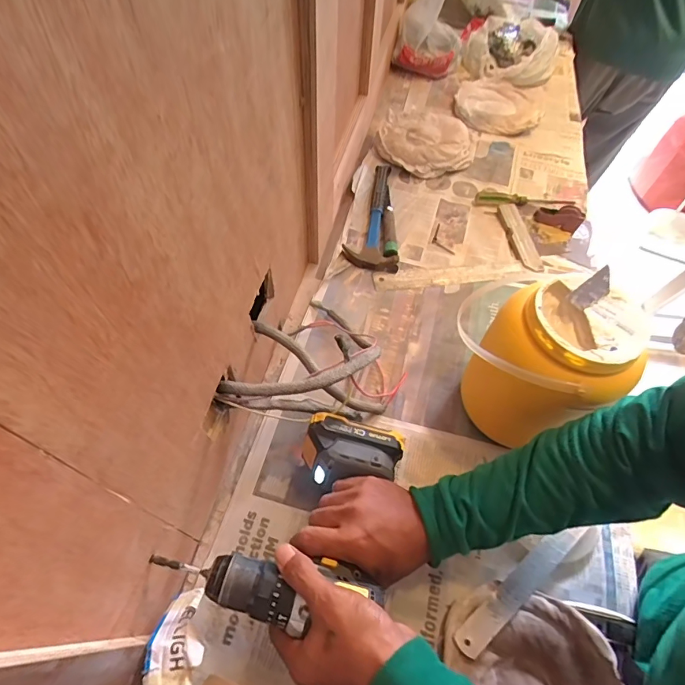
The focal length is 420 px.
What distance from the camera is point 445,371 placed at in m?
0.641

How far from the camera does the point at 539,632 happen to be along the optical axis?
439 mm

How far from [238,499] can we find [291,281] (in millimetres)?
328

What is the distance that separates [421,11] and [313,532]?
112.0 centimetres

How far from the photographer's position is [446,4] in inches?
42.82

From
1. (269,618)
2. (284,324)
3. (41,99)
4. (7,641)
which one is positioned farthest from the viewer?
(284,324)

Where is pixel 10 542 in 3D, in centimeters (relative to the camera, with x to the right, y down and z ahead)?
(-16.7, 10.0, 21.3)

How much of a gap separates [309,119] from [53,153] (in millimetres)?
403

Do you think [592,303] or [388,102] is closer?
[592,303]

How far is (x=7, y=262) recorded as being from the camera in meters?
0.178

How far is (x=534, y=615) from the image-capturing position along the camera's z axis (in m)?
0.448

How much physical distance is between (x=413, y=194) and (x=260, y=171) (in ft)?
1.553

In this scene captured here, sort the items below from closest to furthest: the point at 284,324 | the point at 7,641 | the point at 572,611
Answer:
the point at 7,641
the point at 572,611
the point at 284,324

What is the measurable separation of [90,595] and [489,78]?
3.796ft

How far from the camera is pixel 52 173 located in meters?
0.189

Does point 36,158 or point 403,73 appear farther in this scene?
point 403,73

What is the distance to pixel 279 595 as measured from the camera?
0.366 meters

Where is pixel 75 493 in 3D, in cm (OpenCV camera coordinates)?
(-16.1, 9.1, 25.7)

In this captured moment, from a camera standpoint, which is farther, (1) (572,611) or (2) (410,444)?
(2) (410,444)

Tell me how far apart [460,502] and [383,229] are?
52.5cm

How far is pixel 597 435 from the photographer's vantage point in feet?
1.232

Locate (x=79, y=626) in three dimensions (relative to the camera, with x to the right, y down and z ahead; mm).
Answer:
(-180, 194, 290)

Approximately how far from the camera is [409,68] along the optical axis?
1.028m
